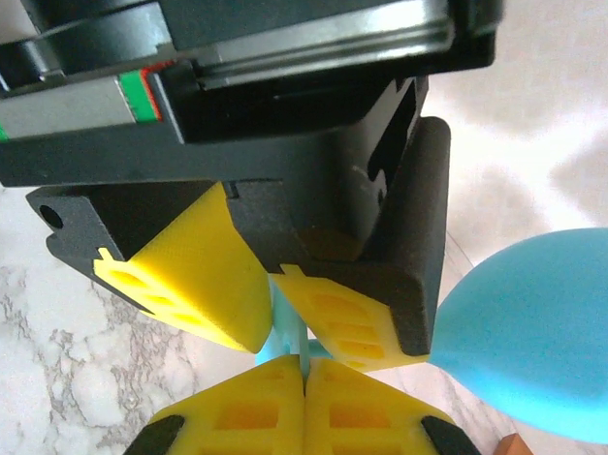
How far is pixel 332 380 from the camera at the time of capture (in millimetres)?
77

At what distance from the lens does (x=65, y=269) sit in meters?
0.256

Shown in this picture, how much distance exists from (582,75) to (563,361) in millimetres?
605

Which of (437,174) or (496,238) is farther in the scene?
(496,238)

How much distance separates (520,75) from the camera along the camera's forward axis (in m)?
0.608

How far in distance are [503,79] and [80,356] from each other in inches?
27.17

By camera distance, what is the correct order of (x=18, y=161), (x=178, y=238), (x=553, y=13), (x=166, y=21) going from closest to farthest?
(x=166, y=21) < (x=18, y=161) < (x=178, y=238) < (x=553, y=13)

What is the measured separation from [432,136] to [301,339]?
0.056m

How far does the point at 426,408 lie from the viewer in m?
0.067

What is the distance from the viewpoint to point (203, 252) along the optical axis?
0.319ft

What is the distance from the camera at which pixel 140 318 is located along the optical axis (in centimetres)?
26.5

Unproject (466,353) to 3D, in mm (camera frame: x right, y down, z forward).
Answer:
(52, 40, 121)

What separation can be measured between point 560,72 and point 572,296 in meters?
0.605

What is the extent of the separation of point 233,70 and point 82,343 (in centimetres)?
24.5

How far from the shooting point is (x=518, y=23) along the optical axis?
610 millimetres

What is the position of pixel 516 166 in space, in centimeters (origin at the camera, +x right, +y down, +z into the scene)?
(34.2, -9.8, 61.4)

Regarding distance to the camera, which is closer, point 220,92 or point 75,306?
point 220,92

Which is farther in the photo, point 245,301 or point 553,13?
point 553,13

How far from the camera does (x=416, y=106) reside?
0.080 meters

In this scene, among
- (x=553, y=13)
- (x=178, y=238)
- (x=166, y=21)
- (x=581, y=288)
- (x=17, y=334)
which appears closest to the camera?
(x=166, y=21)

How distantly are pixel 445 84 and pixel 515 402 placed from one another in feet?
2.251

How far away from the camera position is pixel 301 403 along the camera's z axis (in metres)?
0.068

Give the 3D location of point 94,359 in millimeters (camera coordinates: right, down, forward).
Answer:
(-129, 82, 232)
